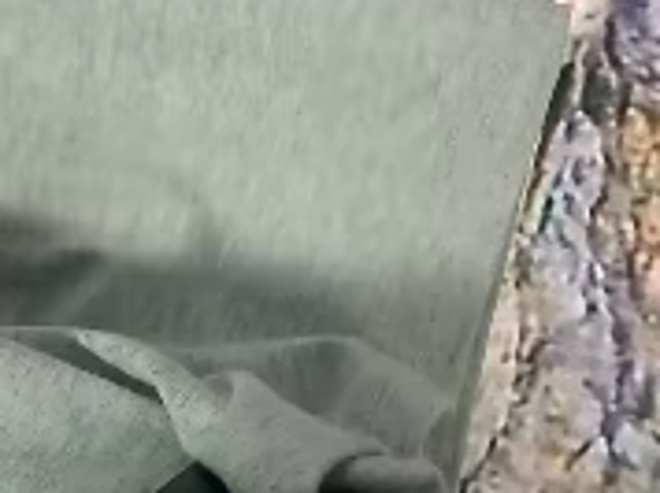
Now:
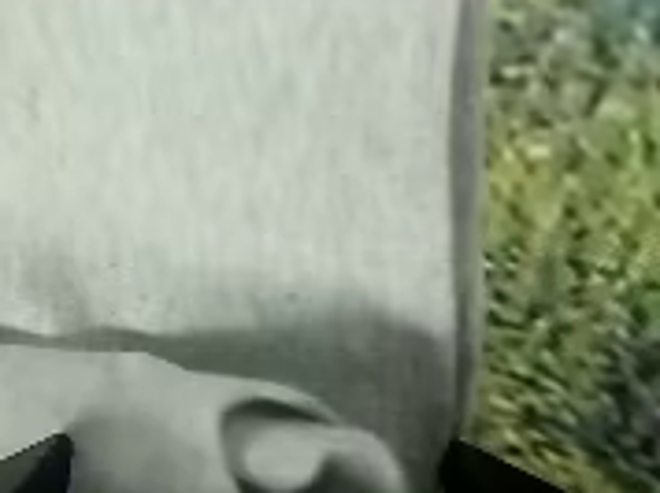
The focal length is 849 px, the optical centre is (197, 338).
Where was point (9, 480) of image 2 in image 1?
on the gripper
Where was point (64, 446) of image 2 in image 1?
on the gripper
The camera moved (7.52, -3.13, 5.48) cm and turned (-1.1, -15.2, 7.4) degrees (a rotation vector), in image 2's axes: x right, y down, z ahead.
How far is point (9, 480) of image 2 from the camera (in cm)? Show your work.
Same point in image 1: it moves with the camera, so can't triangulate
Depth by eye ≈ 13.3 cm
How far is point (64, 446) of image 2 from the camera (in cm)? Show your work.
Same point in image 1: it moves with the camera, so can't triangulate
Depth by eye ≈ 15.4 cm
